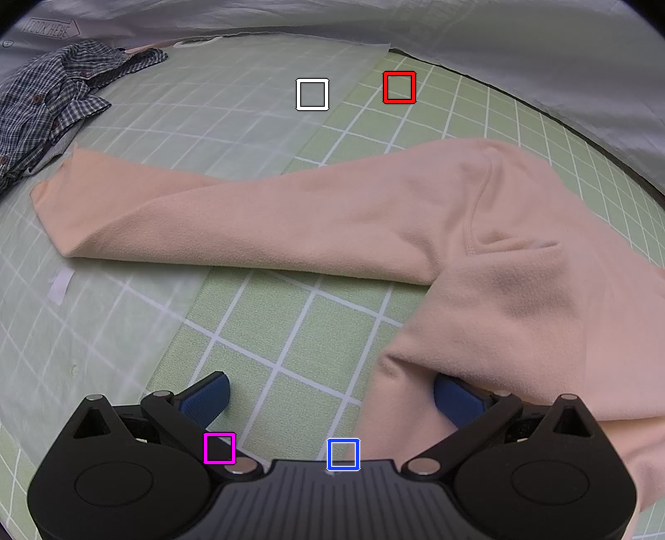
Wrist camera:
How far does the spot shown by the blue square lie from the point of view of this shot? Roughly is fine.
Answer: 14 cm.
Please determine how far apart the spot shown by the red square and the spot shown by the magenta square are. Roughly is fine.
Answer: 34 cm.
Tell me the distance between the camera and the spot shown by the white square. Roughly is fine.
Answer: 25 cm.
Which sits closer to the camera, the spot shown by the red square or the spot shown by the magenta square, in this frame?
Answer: The spot shown by the magenta square.
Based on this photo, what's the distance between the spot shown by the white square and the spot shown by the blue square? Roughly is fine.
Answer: 30 cm.
